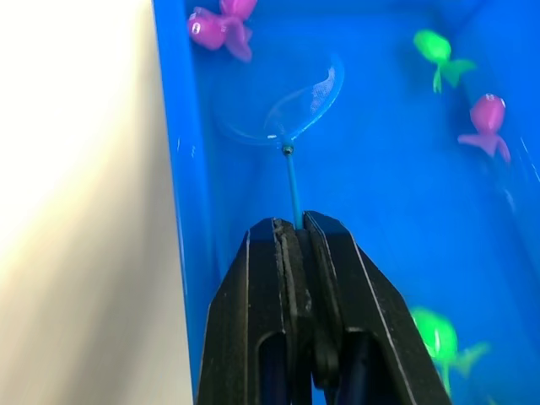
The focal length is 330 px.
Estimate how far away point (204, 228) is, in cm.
10.4
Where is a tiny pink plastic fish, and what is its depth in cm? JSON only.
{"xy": [213, 31], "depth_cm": 16.3}
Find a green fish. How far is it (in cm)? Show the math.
Pixel: (432, 45)
Opposite edges: (436, 33), (457, 83)
Size in the image = √((457 − 436)² + (83 − 33)²) = 54 px
Actual size ≈ 3.2 cm
Distance = focal length × actual size / size in the image = 330 × 3.2 / 54 = 19.6 cm
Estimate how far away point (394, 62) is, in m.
0.191
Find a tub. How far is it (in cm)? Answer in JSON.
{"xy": [409, 196], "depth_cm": 17.1}
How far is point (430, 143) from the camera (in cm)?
18.2
